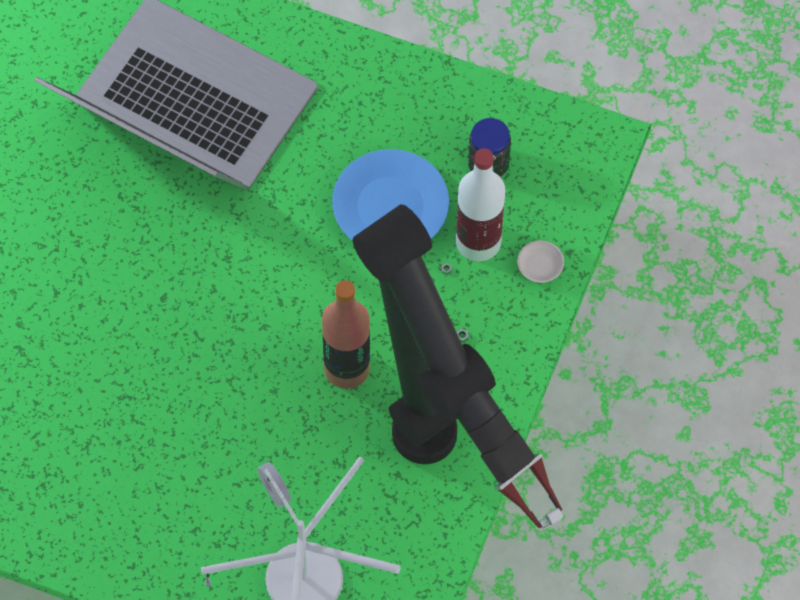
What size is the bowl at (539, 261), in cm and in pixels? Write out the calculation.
Physical size ≈ 7.5 cm
Edge pixels: (518, 261), (563, 261)
Size in pixels = 563 − 518 = 45 px
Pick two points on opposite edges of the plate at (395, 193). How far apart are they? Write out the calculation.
Physical size ≈ 19.2 cm
Edge pixels: (333, 194), (447, 193)
Size in pixels = √((447 − 333)² + (194 − 193)²) = 114 px
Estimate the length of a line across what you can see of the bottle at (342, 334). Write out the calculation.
Physical size ≈ 7.5 cm
Edge pixels: (322, 334), (369, 334)
Size in pixels = 369 − 322 = 47 px
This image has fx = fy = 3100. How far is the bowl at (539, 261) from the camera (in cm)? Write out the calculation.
Distance = focal length × physical size ÷ size in pixels = 3100 × 7.5 ÷ 45 = 516.7 cm
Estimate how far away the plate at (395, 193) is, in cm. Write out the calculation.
Distance = focal length × physical size ÷ size in pixels = 3100 × 19.2 ÷ 114 = 522.1 cm
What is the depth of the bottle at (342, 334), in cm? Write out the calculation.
Distance = focal length × physical size ÷ size in pixels = 3100 × 7.5 ÷ 47 = 494.7 cm
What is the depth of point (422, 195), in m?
5.224
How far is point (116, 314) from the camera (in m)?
5.131
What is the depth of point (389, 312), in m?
4.675
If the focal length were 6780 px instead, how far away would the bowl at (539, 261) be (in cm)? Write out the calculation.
Distance = focal length × physical size ÷ size in pixels = 6780 × 7.5 ÷ 45 = 1130.0 cm
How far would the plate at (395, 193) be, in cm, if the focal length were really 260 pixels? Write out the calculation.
Distance = focal length × physical size ÷ size in pixels = 260 × 19.2 ÷ 114 = 43.8 cm
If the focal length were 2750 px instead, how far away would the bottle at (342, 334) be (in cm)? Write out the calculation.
Distance = focal length × physical size ÷ size in pixels = 2750 × 7.5 ÷ 47 = 438.8 cm
